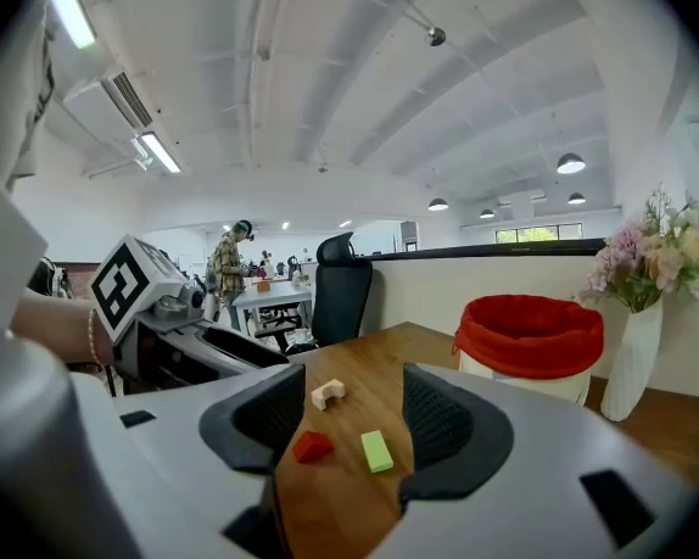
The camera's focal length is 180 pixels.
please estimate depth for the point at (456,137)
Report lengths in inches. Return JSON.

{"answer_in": 115.2}

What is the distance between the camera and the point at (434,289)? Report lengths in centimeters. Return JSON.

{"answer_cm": 60.5}

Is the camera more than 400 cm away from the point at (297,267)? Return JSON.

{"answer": false}

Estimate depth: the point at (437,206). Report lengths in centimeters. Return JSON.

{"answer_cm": 421.2}

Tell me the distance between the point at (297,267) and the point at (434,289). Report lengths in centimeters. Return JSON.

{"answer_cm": 241.2}

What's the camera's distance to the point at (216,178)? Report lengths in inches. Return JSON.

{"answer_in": 134.2}

